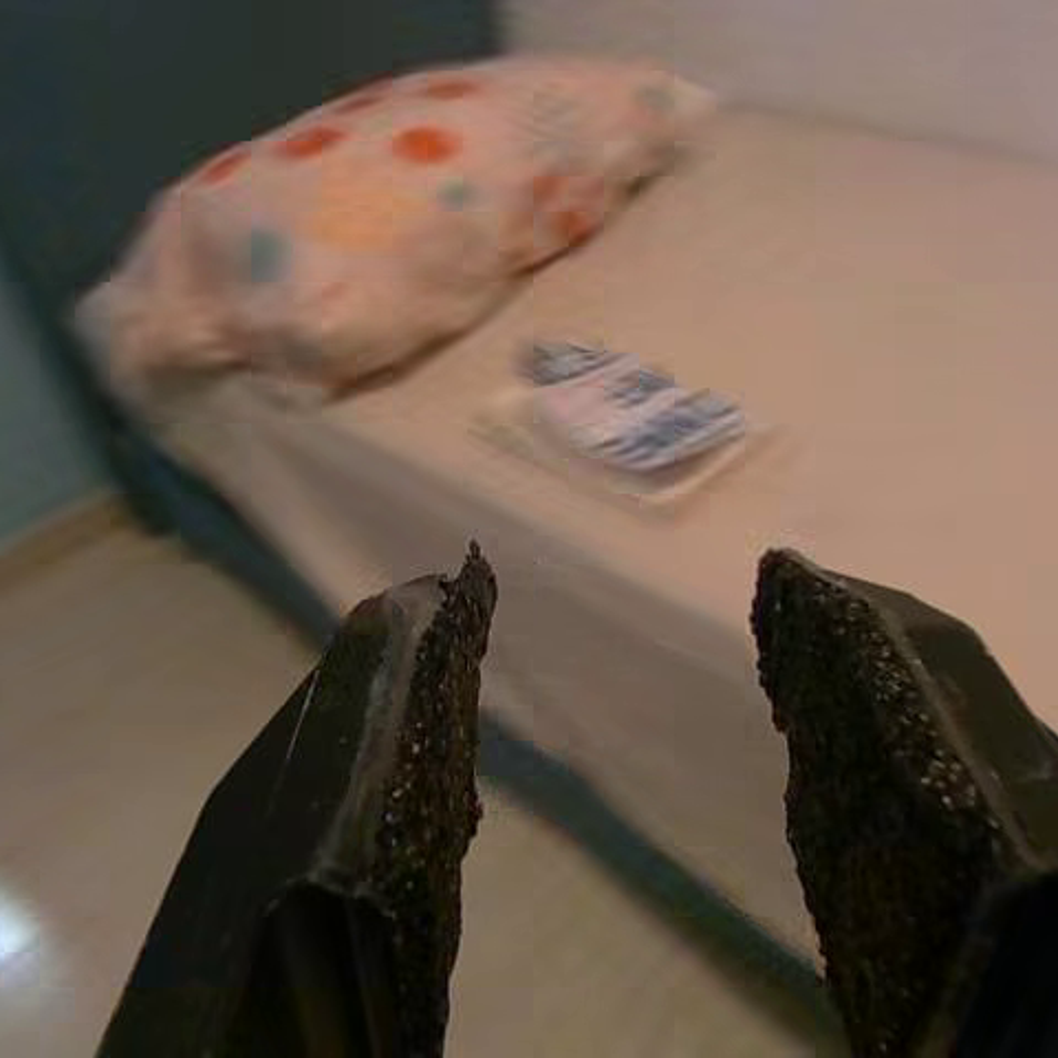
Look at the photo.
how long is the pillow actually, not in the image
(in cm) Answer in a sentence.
It's 71.8 cm long.

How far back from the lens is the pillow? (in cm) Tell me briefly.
77.6 cm, roughly.

